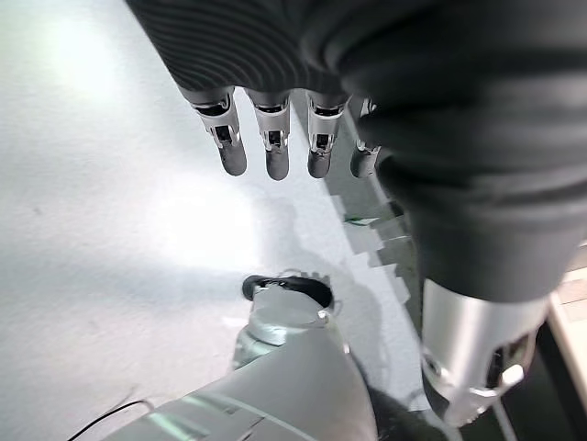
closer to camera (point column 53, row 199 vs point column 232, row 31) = point column 232, row 31
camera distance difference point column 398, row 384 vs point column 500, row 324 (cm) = 60
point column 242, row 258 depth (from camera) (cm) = 67
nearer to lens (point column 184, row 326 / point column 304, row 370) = point column 304, row 370
